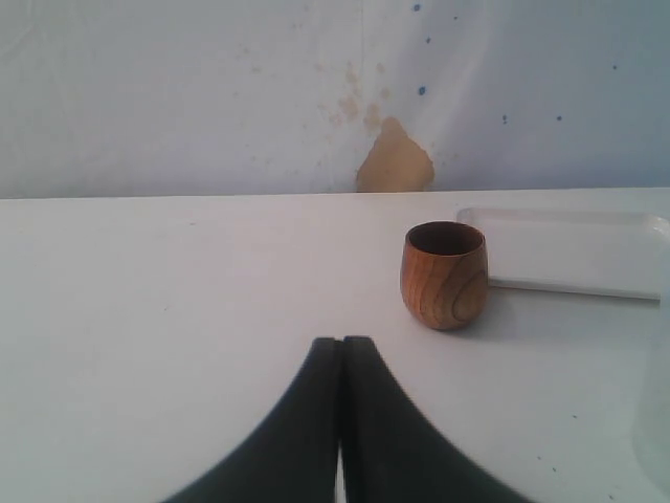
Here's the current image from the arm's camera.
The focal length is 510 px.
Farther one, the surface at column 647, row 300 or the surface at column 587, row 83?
The surface at column 587, row 83.

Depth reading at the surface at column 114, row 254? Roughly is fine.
584 millimetres.

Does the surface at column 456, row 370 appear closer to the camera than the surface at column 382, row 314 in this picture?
Yes.

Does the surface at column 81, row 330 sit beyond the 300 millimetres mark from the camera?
Yes.

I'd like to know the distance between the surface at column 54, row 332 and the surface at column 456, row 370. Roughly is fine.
351 millimetres.

